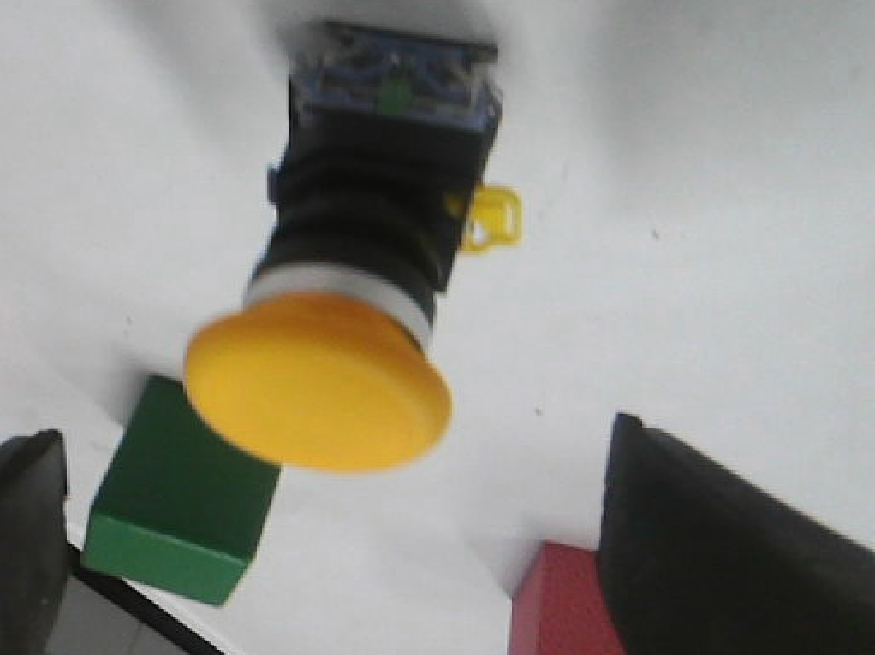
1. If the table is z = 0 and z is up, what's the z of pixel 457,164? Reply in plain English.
It's 3.5 cm up.
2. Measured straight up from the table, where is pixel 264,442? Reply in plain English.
Its height is 7.7 cm.
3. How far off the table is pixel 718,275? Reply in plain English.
Its height is 0.0 cm.
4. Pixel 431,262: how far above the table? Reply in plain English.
It's 5.0 cm up.
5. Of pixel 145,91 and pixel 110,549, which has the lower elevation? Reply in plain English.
It's pixel 145,91.
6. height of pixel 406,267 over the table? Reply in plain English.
It's 5.6 cm up.
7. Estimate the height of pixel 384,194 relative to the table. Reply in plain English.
Its height is 4.1 cm.
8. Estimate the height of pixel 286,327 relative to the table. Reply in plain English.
It's 7.3 cm up.
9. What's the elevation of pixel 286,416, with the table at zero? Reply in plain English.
It's 7.6 cm up.
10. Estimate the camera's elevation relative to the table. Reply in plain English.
The camera is at 13.1 cm.
